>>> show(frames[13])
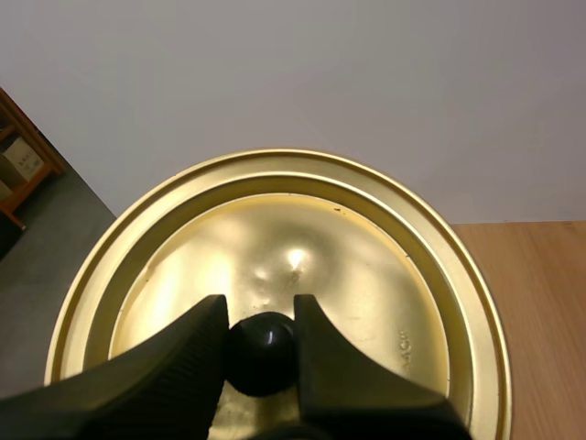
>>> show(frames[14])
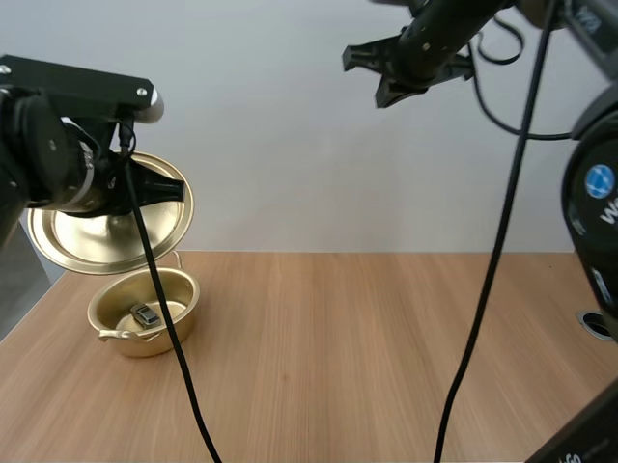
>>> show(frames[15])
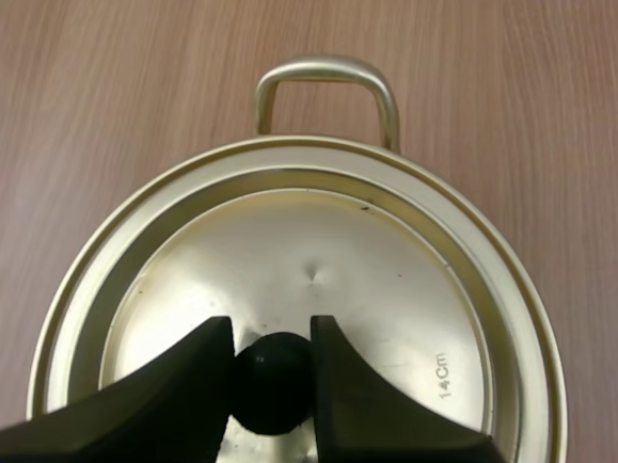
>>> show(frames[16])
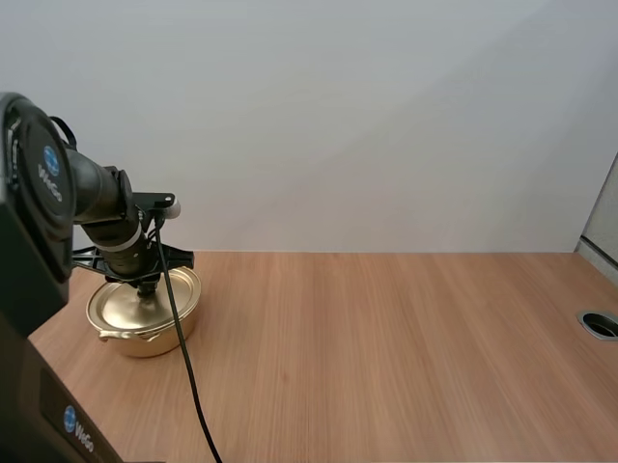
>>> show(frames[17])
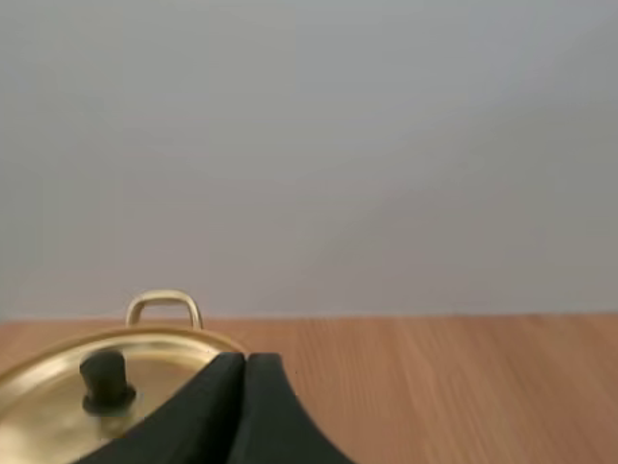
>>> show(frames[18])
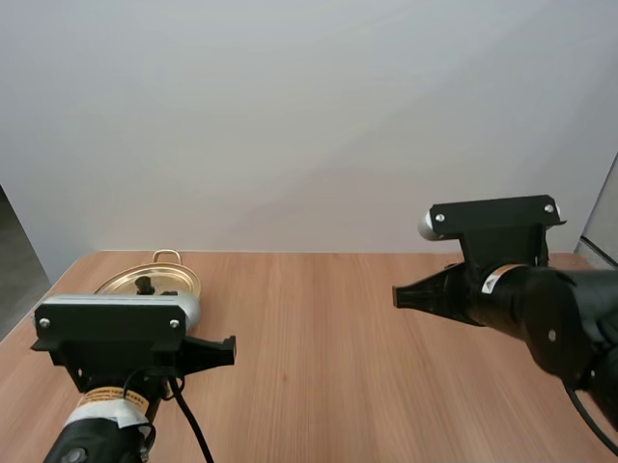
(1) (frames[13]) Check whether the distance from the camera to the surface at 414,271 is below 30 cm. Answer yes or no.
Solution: Yes.
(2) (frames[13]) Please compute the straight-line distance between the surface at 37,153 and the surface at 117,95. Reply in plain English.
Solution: Around 232.1 cm, point to point.
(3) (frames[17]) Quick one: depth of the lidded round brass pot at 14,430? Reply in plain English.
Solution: That's 27.9 cm.
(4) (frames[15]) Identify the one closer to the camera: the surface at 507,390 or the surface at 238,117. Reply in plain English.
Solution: The surface at 507,390 is in front.
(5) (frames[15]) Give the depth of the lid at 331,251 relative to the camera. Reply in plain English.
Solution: The lid at 331,251 sits about 14.5 cm away.
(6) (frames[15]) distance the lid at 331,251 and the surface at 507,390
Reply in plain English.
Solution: They're about 7.2 cm apart.
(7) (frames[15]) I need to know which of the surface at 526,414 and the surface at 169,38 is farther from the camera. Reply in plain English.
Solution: The surface at 169,38 is further.
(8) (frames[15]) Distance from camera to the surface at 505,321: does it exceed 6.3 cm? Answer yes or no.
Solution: Yes.
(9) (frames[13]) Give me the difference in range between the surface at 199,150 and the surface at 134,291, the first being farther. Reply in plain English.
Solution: The surface at 199,150 sits 30.0 cm further back.
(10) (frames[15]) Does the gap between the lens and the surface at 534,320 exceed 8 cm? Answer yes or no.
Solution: Yes.
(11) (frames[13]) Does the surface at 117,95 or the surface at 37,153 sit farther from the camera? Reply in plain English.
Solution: The surface at 37,153, it's more distant.
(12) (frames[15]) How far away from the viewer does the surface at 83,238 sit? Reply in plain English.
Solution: Roughly 23.2 cm.
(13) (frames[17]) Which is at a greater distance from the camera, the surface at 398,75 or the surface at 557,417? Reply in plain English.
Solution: The surface at 398,75, I'd say.
